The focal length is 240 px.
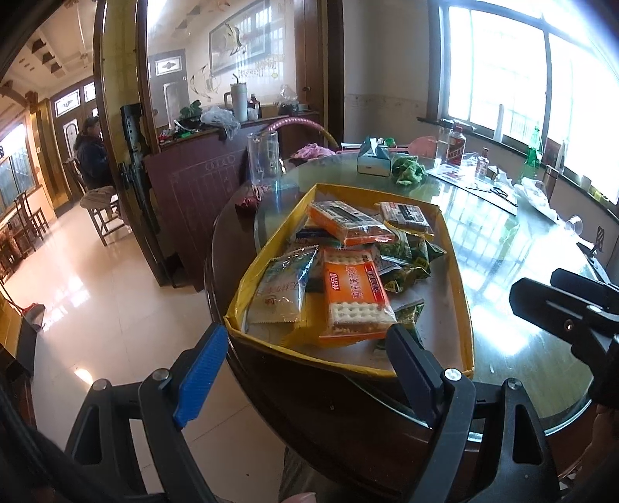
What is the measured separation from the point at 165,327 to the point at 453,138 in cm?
165.0

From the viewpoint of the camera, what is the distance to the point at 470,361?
0.502ft

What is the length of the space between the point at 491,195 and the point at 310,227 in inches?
24.38

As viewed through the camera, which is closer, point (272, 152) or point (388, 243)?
point (388, 243)

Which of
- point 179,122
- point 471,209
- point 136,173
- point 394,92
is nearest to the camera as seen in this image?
point 471,209

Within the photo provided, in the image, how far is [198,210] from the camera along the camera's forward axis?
4.052 ft

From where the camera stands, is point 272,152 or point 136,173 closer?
point 272,152

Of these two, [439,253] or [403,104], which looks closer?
[439,253]

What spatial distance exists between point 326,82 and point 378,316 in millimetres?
1914

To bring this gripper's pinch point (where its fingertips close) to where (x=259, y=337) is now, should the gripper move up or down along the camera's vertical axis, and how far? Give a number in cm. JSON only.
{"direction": "down", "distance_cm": 3.7}

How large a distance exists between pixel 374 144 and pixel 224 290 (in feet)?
1.696

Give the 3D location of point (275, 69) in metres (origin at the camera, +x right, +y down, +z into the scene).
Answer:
(-0.217, -1.329, 1.244)

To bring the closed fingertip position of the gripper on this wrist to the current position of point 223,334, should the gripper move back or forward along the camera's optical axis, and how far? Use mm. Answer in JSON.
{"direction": "back", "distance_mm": 26}

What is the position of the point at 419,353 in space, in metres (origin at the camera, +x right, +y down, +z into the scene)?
(0.045, 0.037, 0.083)

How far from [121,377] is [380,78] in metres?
2.672

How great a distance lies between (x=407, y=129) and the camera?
1548 millimetres

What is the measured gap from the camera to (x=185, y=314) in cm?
117.0

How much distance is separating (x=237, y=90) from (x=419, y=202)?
1.291 metres

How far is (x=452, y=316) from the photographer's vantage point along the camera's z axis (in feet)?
0.730

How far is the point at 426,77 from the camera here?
46.87 inches

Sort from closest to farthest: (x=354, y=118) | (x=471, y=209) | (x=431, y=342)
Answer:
(x=431, y=342), (x=471, y=209), (x=354, y=118)

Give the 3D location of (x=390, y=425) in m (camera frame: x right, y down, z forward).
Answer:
(0.080, 0.158, 0.180)

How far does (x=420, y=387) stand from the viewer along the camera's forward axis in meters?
0.070

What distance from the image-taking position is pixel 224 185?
1286 millimetres

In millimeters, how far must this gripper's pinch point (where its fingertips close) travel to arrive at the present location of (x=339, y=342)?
65

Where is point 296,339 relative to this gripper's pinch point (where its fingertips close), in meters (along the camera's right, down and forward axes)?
(-0.008, 0.031, 0.066)

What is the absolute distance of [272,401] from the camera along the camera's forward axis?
0.209 meters
